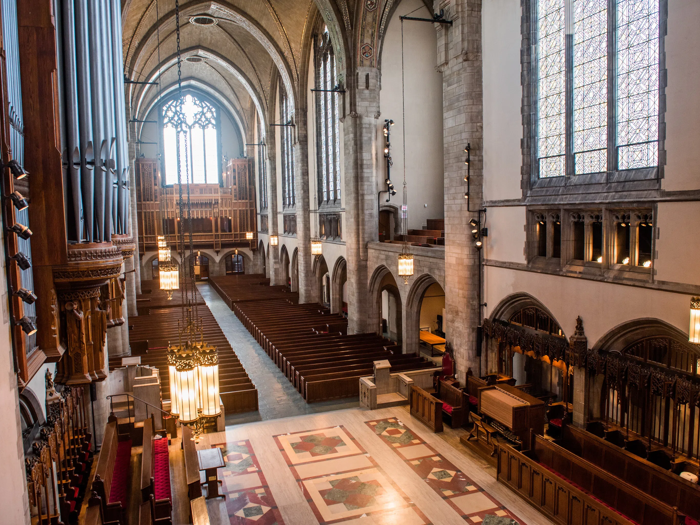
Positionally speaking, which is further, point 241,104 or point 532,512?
point 241,104

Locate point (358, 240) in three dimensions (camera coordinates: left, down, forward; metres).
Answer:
(-0.32, -0.77, 19.23)

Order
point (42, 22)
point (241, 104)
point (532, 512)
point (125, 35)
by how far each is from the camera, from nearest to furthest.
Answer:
point (42, 22) → point (532, 512) → point (125, 35) → point (241, 104)

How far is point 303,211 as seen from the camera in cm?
2547

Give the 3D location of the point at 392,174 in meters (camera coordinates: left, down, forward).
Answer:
(-1.50, -3.12, 19.41)

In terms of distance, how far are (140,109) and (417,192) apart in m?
23.5

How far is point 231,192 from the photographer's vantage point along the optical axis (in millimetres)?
38272

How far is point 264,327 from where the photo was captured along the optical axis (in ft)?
66.8

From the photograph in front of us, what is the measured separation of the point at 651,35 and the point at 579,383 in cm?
613

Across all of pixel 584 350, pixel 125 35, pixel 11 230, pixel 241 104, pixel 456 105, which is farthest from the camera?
pixel 241 104

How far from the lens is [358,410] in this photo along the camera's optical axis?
12718mm

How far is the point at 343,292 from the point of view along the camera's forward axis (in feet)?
87.2

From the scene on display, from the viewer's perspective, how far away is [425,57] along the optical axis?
19.5m

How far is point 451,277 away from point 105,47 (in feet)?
32.7

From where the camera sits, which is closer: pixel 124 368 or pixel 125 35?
pixel 124 368

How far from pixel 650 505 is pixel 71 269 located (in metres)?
7.20

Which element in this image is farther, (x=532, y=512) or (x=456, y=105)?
(x=456, y=105)

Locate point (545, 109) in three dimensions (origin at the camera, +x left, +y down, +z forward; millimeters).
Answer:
(-4037, -3160, 11264)

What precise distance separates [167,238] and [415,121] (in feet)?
68.9

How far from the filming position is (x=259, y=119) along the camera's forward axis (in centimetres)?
3479

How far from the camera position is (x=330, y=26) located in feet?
61.8

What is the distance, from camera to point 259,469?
384 inches

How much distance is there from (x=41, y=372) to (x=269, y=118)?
2562 centimetres
